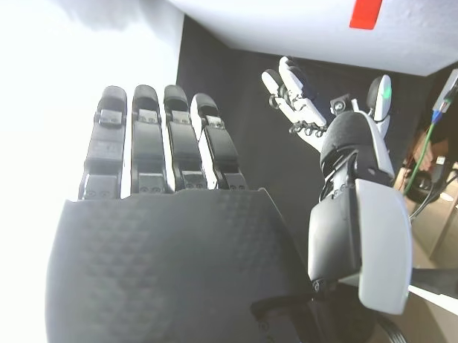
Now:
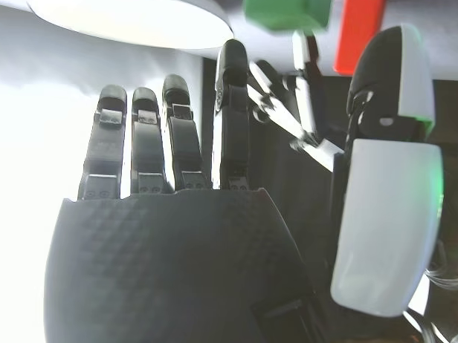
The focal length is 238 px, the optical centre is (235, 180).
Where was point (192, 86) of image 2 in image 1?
[170, 43]
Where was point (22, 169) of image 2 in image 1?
out of view
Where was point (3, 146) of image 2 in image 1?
out of view
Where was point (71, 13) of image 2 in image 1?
out of view
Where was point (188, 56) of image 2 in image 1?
[170, 10]
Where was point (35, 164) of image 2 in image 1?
[3, 91]
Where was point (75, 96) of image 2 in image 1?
[57, 22]
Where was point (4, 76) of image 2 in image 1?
out of view
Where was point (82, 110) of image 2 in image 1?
[63, 39]
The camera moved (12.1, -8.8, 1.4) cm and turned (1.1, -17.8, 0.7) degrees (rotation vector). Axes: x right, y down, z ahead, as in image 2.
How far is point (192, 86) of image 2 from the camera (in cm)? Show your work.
Same point in image 1: (170, 43)
Lens distortion: small
Corrected for the turn = (170, 43) rotated by (-1.1, 17.8, -0.7) degrees = (244, 54)
Shift in x = 244 − 192 = 52 px
Pixels from centre = 244 − 235 = 9 px
Depth = (focal length × move right − pixels from centre × move ahead) ÷ shift = (238 × 12.1 − 9 × 1.4) ÷ 52 = (2879.8 − 12.6) ÷ 52 = 2867.2 ÷ 52 = 55.1 cm
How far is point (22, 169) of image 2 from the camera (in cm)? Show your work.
Same point in image 1: out of view, so can't triangulate
Estimated depth ≈ 37.1 cm
